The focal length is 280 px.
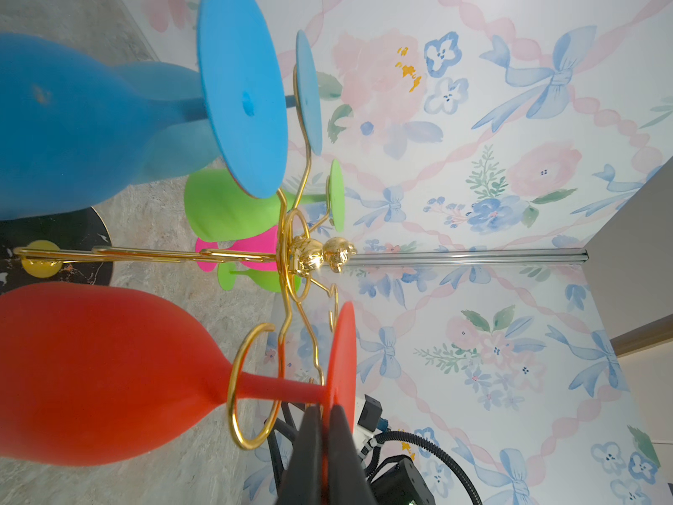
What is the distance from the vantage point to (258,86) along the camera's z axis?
0.13 m

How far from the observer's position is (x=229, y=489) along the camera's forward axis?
2.042ft

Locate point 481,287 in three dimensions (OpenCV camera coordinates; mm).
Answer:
(450, 105, 904)

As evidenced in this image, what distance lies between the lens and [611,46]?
46.2 cm

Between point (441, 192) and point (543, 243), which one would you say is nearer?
point (441, 192)

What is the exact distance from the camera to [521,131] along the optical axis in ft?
1.92

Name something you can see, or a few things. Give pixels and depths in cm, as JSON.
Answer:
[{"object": "red stem", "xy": [283, 389], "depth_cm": 9.7}]

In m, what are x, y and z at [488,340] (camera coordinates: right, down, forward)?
(0.433, 0.236, 0.824)

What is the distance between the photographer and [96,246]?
0.32 metres

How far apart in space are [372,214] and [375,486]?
0.60 m

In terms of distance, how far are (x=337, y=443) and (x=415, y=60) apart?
549mm

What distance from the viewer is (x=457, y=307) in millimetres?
883

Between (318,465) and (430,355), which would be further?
(430,355)

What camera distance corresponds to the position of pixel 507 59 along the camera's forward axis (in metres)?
0.48

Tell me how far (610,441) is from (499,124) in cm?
71.7

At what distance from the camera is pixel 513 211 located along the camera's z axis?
77.4 centimetres

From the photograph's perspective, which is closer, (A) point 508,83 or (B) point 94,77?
(B) point 94,77

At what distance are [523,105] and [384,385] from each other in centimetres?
69.2
